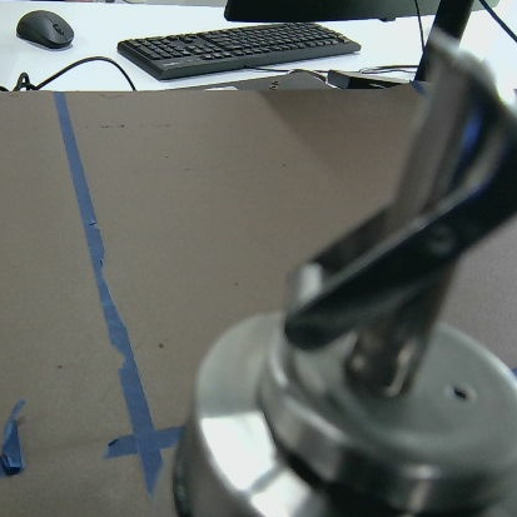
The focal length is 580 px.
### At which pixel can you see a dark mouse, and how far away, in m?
<46, 28>, 0.945 meters

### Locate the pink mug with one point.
no pink mug in view

